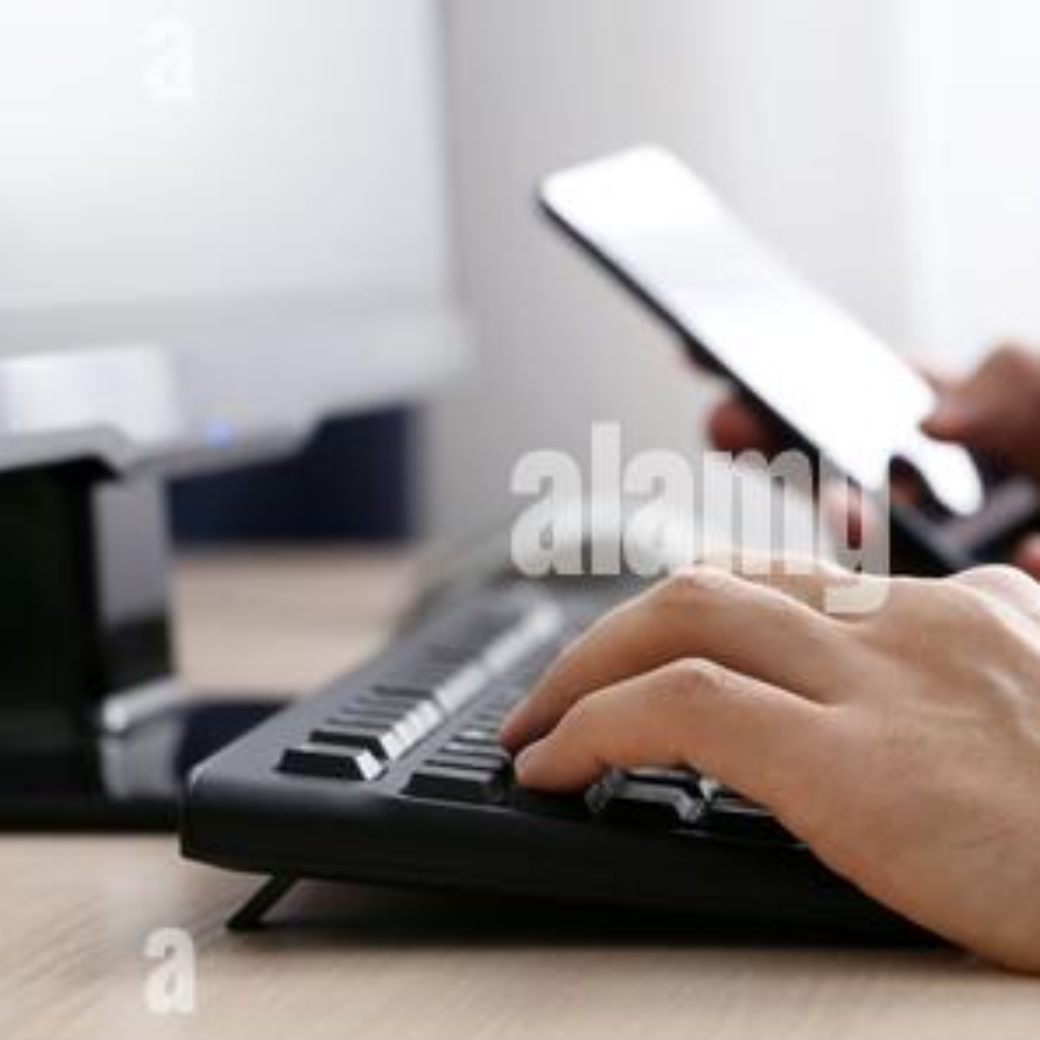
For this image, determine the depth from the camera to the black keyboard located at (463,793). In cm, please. Approximately 70 centimeters.
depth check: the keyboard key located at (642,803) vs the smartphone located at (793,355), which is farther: The smartphone.
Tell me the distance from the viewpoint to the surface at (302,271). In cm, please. Approximately 110 centimeters.
